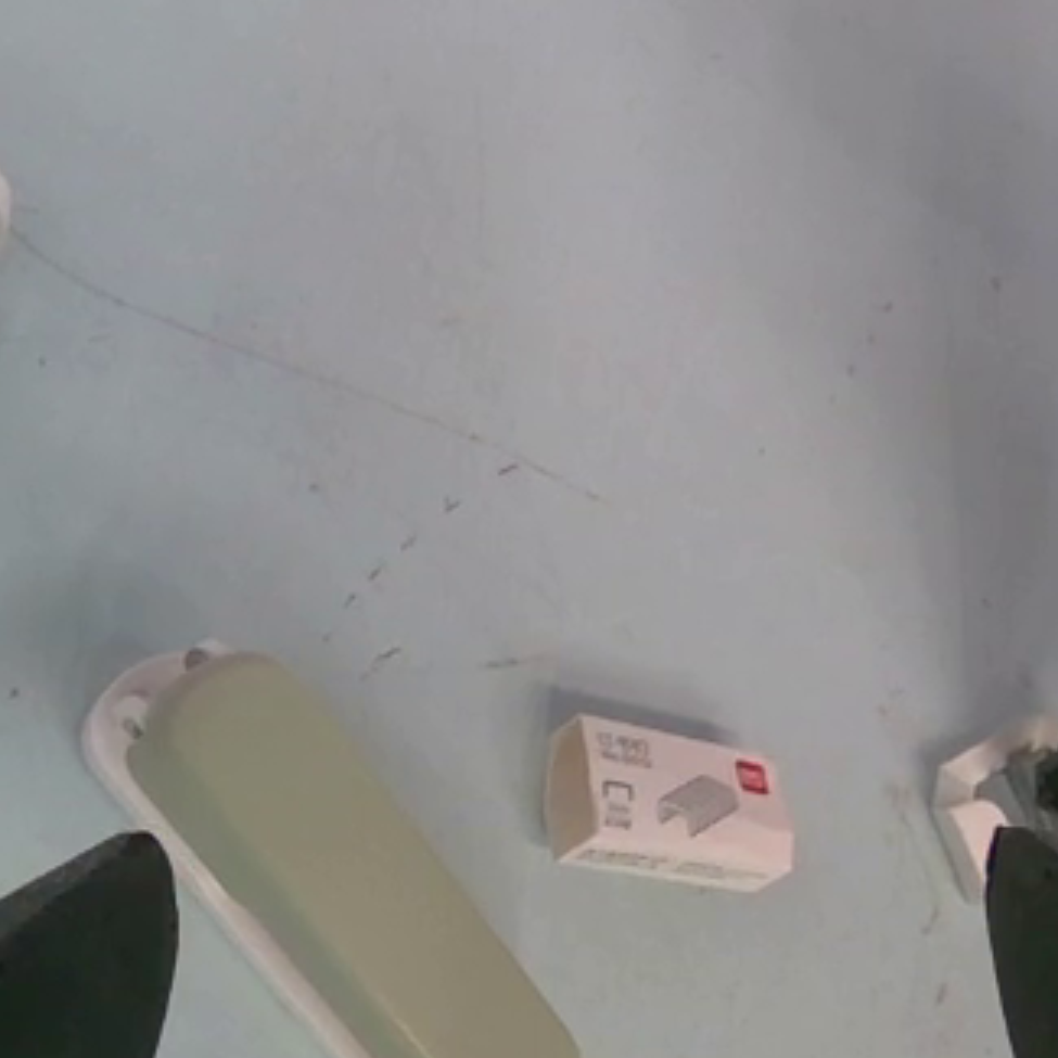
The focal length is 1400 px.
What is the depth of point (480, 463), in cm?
32.4
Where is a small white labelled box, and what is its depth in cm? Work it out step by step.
Location: (668, 808)
Edge pixels: (547, 785), (788, 823)
Apparent span = √((788 − 547)² + (823 − 785)²) = 244 px
True span ≈ 5.7 cm
Depth = focal length × true span ÷ apparent span = 1400 × 5.7 ÷ 244 = 32.7 cm
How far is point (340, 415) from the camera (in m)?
0.31
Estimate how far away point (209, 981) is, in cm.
26.2
